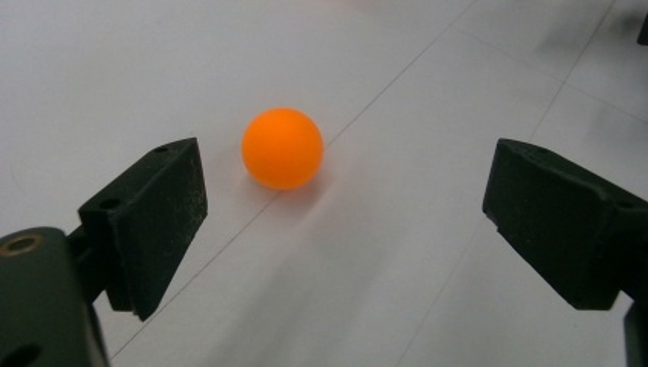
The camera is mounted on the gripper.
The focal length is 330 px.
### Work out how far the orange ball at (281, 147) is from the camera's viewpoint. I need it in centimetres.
14.8 cm

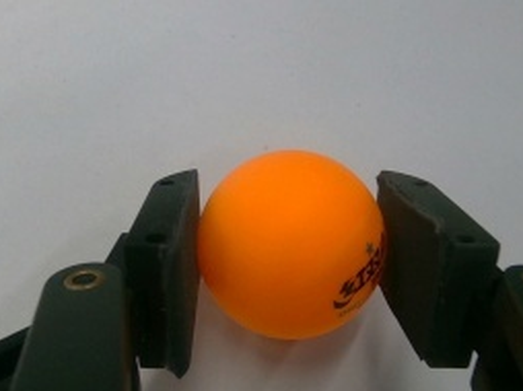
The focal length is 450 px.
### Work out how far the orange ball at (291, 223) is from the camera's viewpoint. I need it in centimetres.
7.5 cm

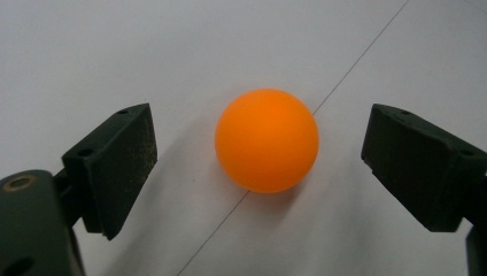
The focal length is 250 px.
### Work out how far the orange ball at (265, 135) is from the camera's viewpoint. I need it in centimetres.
8.1 cm

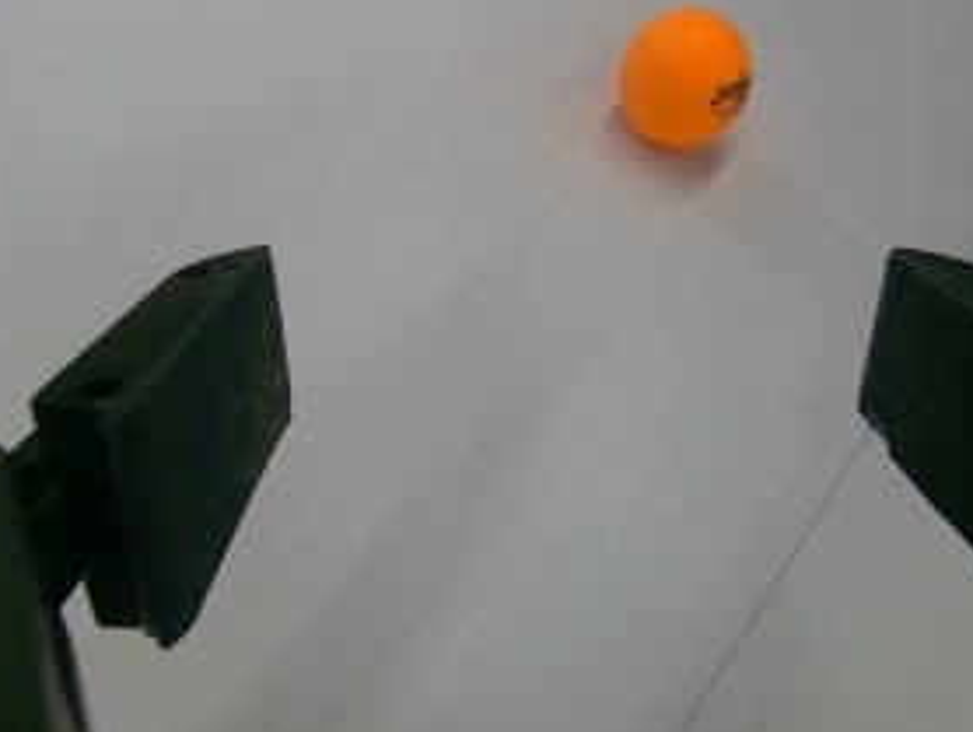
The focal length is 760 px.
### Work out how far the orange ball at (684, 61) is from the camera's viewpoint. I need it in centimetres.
21.6 cm

